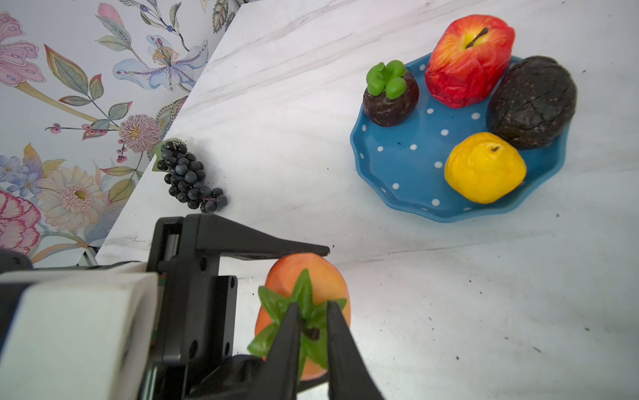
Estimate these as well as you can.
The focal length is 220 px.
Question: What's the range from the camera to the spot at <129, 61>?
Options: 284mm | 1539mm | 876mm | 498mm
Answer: 498mm

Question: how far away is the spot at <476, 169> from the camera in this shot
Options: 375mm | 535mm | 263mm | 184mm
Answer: 184mm

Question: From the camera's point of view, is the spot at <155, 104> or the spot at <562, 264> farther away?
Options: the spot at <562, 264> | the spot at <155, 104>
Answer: the spot at <155, 104>

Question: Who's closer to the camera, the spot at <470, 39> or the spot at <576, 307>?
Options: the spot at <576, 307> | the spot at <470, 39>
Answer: the spot at <576, 307>

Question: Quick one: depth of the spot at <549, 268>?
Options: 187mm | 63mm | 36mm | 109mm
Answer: 187mm

